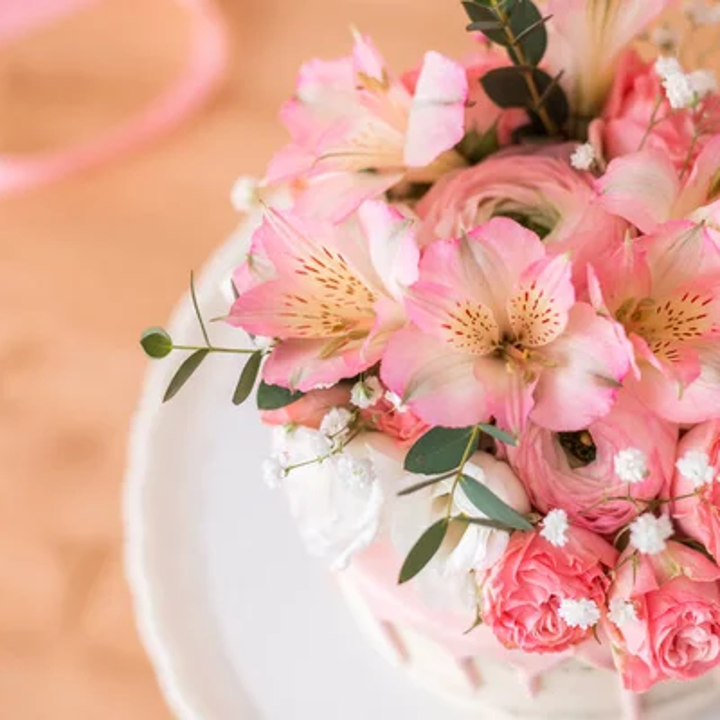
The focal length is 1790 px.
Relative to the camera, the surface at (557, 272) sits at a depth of 0.450 metres.
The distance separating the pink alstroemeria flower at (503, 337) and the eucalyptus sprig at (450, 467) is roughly 0.038 metres.
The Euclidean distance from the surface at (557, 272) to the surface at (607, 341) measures 0.022 metres.
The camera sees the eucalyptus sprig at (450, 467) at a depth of 0.480 metres.
